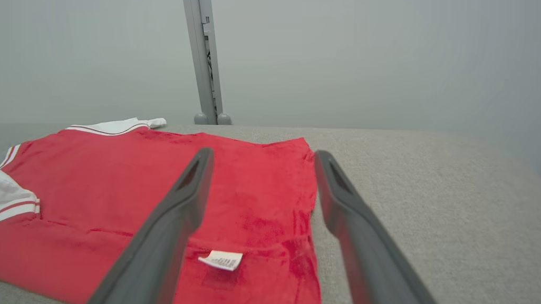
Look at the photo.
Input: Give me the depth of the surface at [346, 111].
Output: The surface at [346, 111] is at a depth of 0.70 metres.
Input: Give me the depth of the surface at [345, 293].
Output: The surface at [345, 293] is at a depth of 0.20 metres.
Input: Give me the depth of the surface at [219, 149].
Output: The surface at [219, 149] is at a depth of 0.35 metres.
